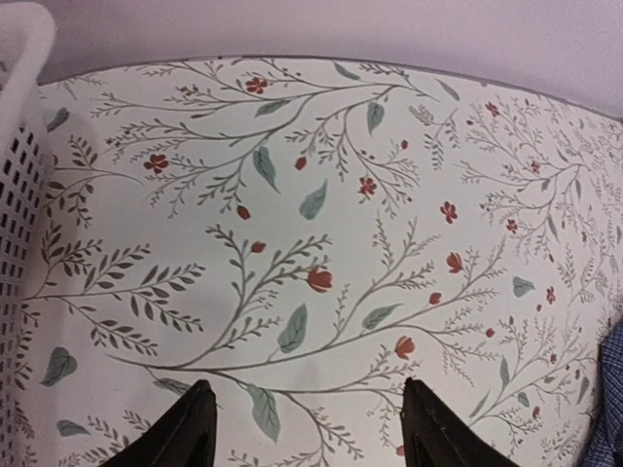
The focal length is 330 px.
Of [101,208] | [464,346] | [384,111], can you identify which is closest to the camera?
[101,208]

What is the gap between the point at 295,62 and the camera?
0.24m

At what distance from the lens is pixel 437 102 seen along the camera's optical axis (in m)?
0.27

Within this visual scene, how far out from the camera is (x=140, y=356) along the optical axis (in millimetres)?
164

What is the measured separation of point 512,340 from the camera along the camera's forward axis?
22.8cm

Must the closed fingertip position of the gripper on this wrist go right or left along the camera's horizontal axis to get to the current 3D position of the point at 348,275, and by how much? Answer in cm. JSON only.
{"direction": "right", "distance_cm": 2.5}

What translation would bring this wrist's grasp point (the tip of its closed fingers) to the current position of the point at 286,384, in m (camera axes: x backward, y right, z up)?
(-0.087, -0.013, -0.040)

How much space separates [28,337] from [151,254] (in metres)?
0.10

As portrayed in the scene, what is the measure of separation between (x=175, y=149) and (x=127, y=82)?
0.07m

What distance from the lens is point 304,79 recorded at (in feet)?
0.78

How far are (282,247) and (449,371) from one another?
0.483 feet

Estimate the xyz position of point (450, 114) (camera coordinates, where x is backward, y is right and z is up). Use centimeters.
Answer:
(-27.0, 12.8, 10.4)

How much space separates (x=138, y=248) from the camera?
0.18 metres

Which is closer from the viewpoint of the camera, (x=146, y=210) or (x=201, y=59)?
(x=146, y=210)

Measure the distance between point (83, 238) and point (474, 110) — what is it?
34.2 cm

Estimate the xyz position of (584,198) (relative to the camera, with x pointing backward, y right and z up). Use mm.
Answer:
(-306, 335, 37)

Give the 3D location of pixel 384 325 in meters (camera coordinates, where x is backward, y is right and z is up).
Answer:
(-0.205, 0.049, -0.062)

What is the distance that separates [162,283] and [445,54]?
31.5cm

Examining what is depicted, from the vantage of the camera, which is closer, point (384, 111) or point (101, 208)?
point (101, 208)

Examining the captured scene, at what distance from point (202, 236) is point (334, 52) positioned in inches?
7.54

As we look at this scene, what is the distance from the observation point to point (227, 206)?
20.0cm

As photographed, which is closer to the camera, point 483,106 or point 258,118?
point 258,118

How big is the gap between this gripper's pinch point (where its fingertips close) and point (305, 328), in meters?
0.10

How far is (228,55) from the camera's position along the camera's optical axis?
23.5cm

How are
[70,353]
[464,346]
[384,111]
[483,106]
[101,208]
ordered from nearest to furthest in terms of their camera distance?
[70,353] < [101,208] < [464,346] < [384,111] < [483,106]

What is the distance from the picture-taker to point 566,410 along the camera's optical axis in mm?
227

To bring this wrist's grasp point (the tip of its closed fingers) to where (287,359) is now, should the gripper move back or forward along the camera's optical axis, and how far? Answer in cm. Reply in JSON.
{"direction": "forward", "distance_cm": 9.2}
